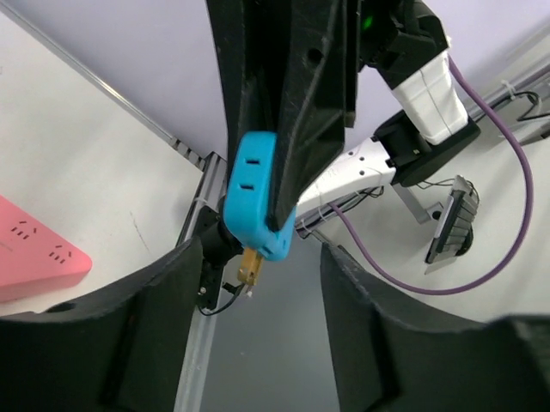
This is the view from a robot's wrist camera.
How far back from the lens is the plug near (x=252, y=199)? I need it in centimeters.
Maybe 14.7 cm.
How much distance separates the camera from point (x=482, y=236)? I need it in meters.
0.992 m or so.
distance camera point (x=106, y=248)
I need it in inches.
Its depth is about 17.3 in.
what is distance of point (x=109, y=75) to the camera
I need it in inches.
Approximately 26.4 in.
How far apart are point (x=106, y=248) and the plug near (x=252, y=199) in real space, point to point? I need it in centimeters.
Estimated: 36.4 cm.
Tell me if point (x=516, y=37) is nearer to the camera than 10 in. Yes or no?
no
